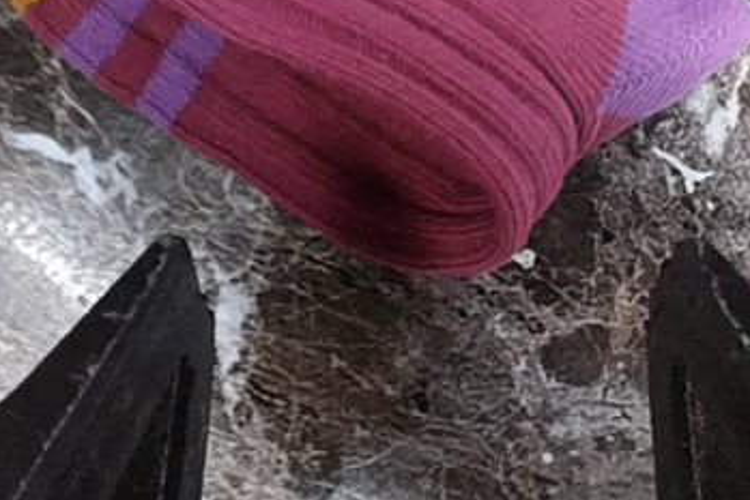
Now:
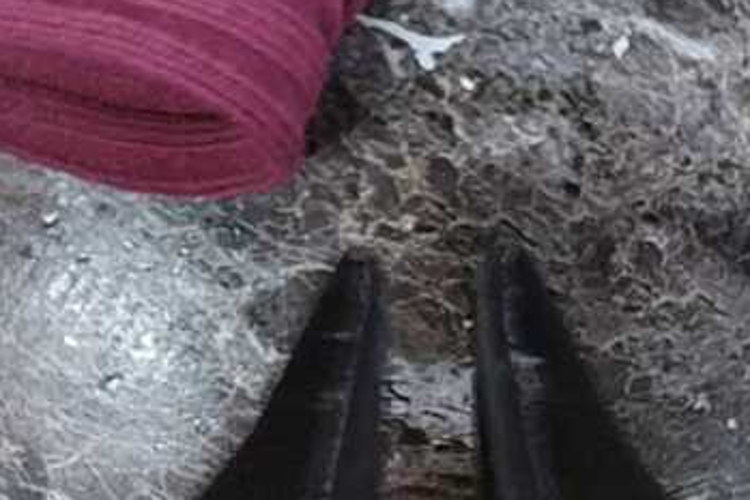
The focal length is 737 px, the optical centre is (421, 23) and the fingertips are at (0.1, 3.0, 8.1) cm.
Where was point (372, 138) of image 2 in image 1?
[648, 235]
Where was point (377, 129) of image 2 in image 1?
[652, 230]
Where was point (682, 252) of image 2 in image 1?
out of view
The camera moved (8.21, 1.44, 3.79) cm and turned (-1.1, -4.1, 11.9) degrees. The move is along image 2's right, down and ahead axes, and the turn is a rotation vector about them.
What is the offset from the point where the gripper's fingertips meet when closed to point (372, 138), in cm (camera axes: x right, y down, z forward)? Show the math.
Same point in image 1: (648, 235)
Lens distortion: large, but it mostly cancels out here
Without the rotation = (648, 235) rotated by (1.1, 4.1, -11.9) degrees = (744, 167)
Shift in x = 744 - 372 = 372 px
Pixels from centre = 744 - 421 = 323 px
Depth = (focal length · move right - pixels from centre · move ahead) / shift = (737 · 8.21 - 323 · 3.79) / 372 = (6050.77 - 1224.17) / 372 = 4826.6 / 372 = 13.0 cm
Right of the camera = (x - centre x) · depth / focal length = (372 - 421) · 13.0 / 737 = -0.9 cm
Down from the camera = (y - centre y) · depth / focal length = (138 - 23) · 13.0 / 737 = 2.0 cm
Offset = (right, down, depth) - fingertips = (-0.9, 2.0, 13.0) - (0.1, 3.0, 8.1) = (-1.0, -1.0, 4.9) cm
Would the fingertips close on that exact spot? no
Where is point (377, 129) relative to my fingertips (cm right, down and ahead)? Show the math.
Same point in image 1: (652, 230)
Lens distortion: large, but it mostly cancels out here
Without the rotation = (652, 230) rotated by (1.1, 4.1, -11.9) degrees = (747, 162)
Shift in x = 747 - 377 = 370 px
Pixels from centre = 747 - 421 = 326 px
Depth = (focal length · move right - pixels from centre · move ahead) / shift = (737 · 8.21 - 326 · 3.79) / 370 = (6050.77 - 1235.54) / 370 = 4815.23 / 370 = 13.0 cm
Right of the camera = (x - centre x) · depth / focal length = (377 - 421) · 13.0 / 737 = -0.8 cm
Down from the camera = (y - centre y) · depth / focal length = (129 - 23) · 13.0 / 737 = 1.9 cm
Offset = (right, down, depth) - fingertips = (-0.8, 1.9, 13.0) - (0.1, 3.0, 8.1) = (-0.9, -1.1, 4.9) cm
Would the fingertips close on that exact spot? no
